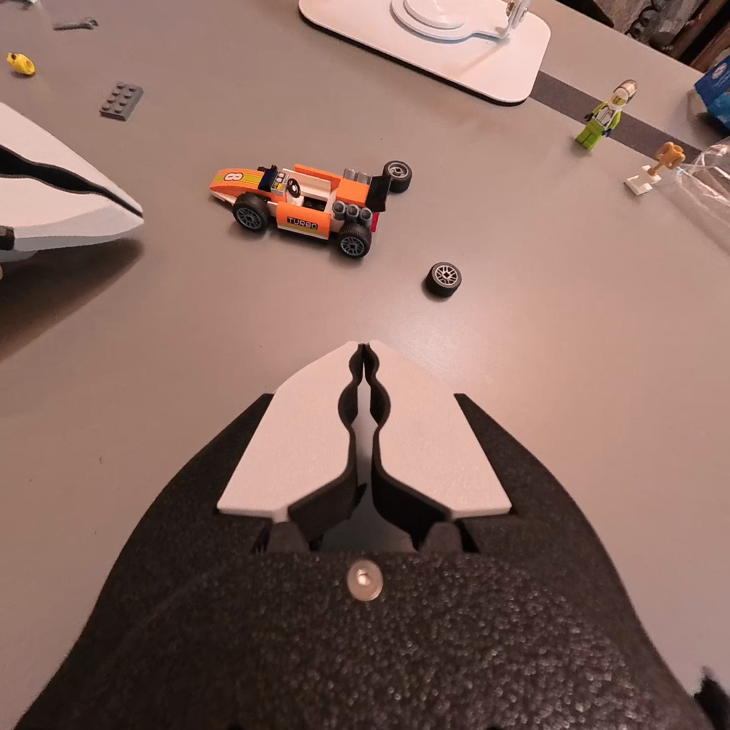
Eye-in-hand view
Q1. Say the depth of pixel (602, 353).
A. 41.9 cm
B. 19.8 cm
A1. B. 19.8 cm

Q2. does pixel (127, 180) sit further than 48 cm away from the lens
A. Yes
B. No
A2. B. No

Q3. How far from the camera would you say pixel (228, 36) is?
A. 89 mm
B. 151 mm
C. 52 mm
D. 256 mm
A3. D. 256 mm

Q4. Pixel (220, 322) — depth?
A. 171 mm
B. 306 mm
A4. A. 171 mm

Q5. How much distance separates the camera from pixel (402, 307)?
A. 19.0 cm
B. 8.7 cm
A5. A. 19.0 cm

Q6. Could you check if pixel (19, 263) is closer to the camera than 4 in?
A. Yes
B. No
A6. B. No

